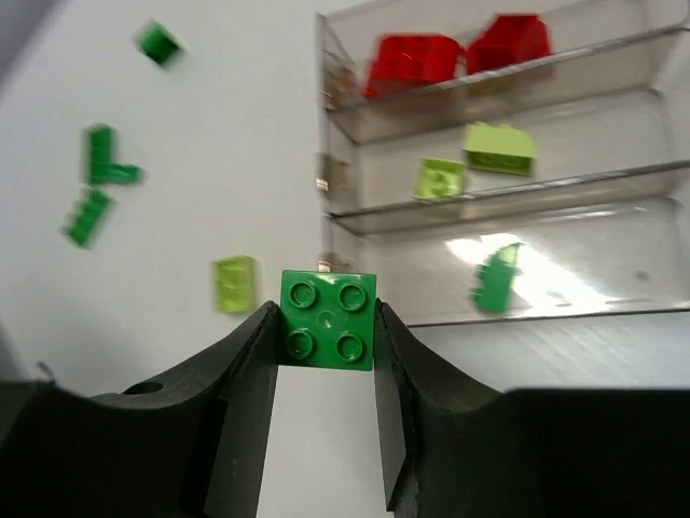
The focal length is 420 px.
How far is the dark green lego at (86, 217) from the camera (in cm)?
46.4
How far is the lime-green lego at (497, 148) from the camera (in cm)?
27.4
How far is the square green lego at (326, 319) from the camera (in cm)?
13.4
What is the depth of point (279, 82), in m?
0.40
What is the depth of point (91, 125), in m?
0.49
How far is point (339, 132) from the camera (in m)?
0.32
